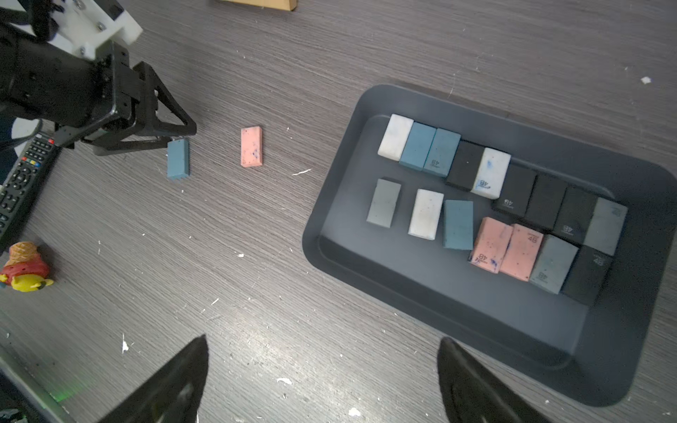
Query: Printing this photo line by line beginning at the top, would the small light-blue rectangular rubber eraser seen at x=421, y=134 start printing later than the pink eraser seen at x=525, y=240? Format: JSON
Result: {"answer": "no"}
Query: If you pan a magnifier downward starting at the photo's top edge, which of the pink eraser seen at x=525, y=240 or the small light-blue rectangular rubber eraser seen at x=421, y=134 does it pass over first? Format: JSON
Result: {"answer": "the small light-blue rectangular rubber eraser"}
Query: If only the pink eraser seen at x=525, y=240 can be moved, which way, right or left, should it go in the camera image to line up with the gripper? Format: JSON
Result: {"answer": "left"}
